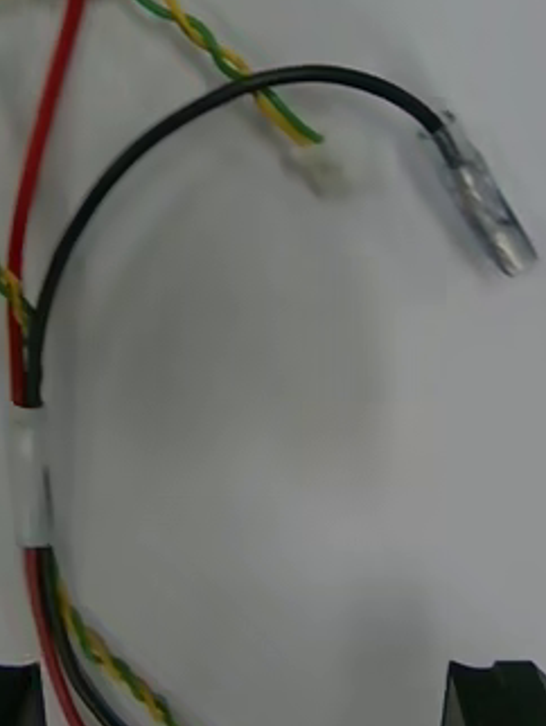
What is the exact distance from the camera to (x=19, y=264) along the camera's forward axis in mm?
109

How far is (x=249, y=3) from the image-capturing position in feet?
0.322

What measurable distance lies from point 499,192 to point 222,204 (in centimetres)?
3.5

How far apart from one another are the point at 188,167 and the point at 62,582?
0.212 feet

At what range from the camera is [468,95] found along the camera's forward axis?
10.5cm

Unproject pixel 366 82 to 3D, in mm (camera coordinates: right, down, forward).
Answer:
(11, -33, 101)

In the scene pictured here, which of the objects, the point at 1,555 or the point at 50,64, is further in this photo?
the point at 1,555

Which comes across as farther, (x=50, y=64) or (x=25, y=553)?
(x=25, y=553)

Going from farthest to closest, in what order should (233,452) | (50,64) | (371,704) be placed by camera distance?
(371,704) → (233,452) → (50,64)

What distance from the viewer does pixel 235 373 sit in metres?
0.120

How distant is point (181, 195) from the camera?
108 mm

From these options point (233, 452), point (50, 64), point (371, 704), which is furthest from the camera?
point (371, 704)

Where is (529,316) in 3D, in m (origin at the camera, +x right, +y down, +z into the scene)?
(0.034, -0.006, 0.119)

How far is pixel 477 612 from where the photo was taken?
0.141 meters

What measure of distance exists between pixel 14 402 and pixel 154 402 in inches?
0.72

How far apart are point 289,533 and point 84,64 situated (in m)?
0.071

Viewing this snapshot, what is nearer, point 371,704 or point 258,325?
point 258,325

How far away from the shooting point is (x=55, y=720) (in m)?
0.144

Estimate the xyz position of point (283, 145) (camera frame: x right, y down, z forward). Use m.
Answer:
(0.001, -0.026, 0.106)

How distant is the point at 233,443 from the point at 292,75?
0.051m

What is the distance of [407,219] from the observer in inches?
4.40

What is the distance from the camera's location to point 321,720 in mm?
149

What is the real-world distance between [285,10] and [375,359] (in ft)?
0.154
